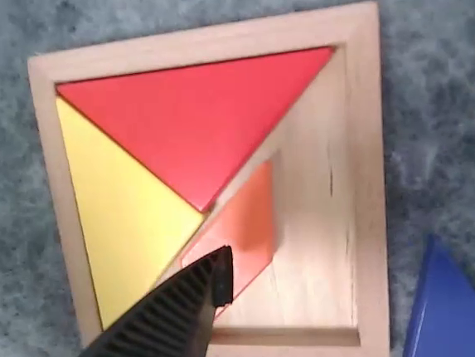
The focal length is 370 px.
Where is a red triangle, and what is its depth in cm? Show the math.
Location: (195, 116)
Opposite edges: (194, 66), (213, 203)
Size in pixels = sqrt((213 - 194)^2 + (203 - 66)^2) = 138 px
Physical size: about 4.9 cm
Distance = focal length * physical size / size in pixels = 370 * 4.9 / 138 = 13.1 cm
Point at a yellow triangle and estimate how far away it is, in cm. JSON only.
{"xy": [123, 225], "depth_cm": 14.8}
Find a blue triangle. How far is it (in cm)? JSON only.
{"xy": [455, 333], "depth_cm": 12.7}
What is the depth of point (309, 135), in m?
0.130
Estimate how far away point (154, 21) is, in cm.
13.6
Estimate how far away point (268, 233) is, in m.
0.139
